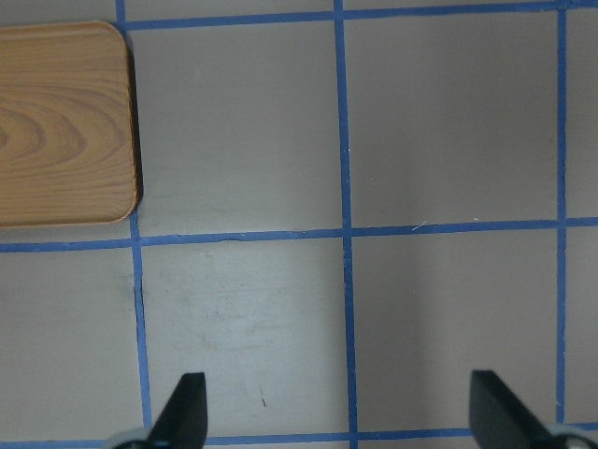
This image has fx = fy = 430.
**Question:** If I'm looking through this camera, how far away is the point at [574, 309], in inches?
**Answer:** 19.3 in

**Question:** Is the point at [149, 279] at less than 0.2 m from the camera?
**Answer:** no

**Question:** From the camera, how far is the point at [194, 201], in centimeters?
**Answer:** 49.0 cm

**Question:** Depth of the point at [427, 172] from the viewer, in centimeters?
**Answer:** 48.4 cm

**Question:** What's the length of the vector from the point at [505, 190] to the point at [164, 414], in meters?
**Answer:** 0.460 m

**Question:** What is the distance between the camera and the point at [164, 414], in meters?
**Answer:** 0.118 m

